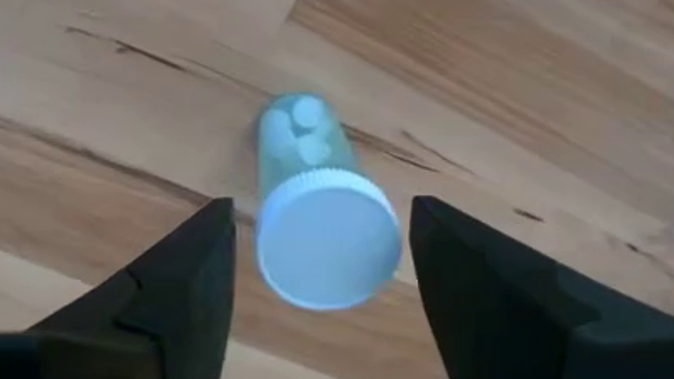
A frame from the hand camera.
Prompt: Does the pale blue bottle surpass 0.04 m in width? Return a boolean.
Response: False

